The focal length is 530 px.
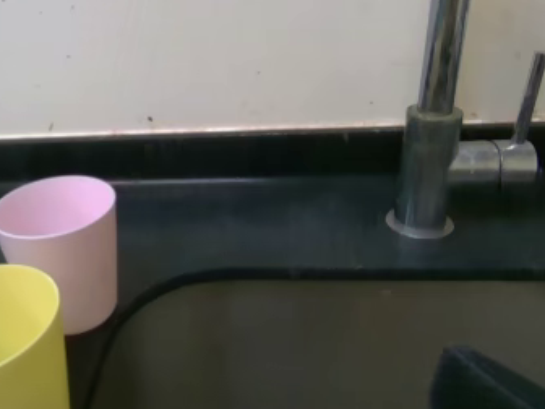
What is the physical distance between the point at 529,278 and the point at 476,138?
0.151 metres

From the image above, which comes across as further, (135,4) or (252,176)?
(252,176)

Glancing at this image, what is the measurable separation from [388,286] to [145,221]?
0.194 metres

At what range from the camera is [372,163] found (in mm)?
495

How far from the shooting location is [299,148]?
1.598 feet

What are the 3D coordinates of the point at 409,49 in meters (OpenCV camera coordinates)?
(0.111, -0.129, 0.462)

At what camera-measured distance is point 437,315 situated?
366 millimetres

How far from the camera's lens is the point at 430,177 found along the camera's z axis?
40.0 cm

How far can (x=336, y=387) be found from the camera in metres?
0.312

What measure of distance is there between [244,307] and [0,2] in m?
0.331

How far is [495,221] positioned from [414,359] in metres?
0.160

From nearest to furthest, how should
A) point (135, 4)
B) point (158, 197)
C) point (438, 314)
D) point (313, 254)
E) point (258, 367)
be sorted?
1. point (258, 367)
2. point (438, 314)
3. point (313, 254)
4. point (135, 4)
5. point (158, 197)

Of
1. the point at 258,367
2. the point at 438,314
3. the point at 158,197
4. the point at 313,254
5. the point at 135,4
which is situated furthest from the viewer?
the point at 158,197

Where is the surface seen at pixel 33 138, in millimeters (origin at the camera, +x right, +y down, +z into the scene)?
(-228, -63, 477)

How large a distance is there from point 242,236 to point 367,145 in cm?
14.8

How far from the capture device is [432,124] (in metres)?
0.382

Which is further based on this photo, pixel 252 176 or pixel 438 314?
pixel 252 176

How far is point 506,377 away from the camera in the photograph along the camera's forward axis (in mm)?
83

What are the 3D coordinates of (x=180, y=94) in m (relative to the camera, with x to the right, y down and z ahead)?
(-0.083, -0.099, 0.470)

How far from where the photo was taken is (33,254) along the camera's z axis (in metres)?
0.277

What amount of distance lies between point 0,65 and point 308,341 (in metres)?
0.358

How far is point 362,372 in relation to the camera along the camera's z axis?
32.1 cm

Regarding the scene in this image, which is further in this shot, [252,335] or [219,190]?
[219,190]
